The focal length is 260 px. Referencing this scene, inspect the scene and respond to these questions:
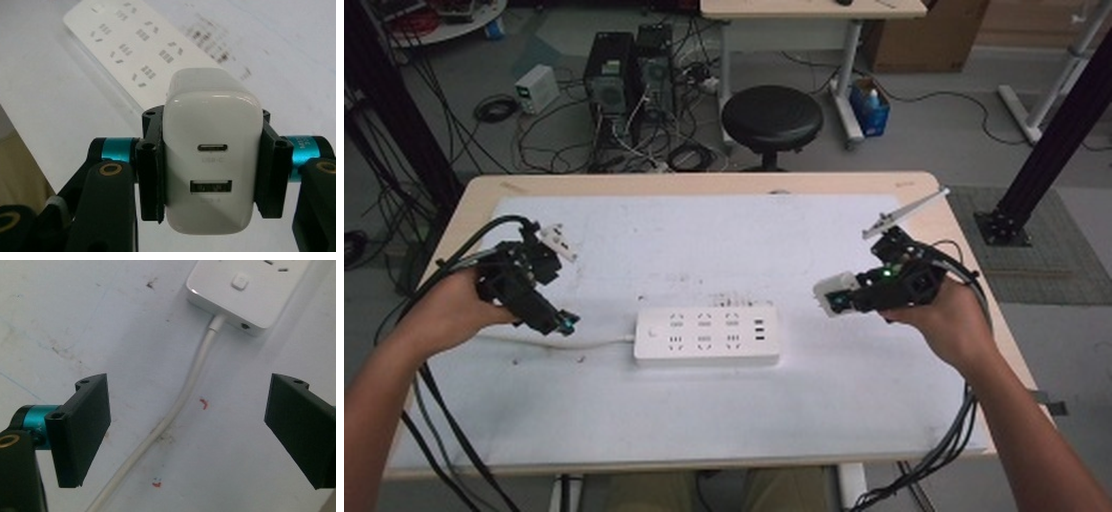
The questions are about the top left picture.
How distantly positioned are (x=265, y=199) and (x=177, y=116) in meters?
0.042

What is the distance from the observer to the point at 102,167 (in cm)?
7.7

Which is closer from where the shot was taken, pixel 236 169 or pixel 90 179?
pixel 90 179

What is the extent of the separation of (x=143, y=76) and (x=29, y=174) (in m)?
0.347

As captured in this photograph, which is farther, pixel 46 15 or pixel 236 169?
pixel 46 15

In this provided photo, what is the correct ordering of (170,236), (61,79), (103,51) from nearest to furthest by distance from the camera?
1. (170,236)
2. (103,51)
3. (61,79)

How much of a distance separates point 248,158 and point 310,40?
0.241 meters

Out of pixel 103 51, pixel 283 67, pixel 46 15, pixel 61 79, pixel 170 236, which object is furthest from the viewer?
pixel 46 15

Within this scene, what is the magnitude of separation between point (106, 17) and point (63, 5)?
109 millimetres

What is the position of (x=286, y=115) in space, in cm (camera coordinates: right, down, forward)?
(11.7, -1.1, 25.1)

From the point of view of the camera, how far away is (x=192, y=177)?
0.093 m

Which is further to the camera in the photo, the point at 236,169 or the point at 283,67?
the point at 283,67

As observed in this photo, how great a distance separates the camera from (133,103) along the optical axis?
0.972 ft

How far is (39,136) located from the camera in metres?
0.311

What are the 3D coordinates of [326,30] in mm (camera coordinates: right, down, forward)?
(170, -102, 270)

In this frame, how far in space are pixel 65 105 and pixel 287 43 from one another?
0.265 m

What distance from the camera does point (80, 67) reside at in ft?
1.085

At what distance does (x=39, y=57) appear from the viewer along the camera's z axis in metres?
0.352

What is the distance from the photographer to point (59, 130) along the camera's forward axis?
308 mm

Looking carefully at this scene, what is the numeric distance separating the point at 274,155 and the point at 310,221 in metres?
0.022

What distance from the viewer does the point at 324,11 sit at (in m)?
0.278

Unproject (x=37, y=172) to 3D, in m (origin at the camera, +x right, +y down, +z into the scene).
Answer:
(-0.242, 0.087, 0.489)

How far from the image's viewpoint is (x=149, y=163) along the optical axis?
3.27 inches
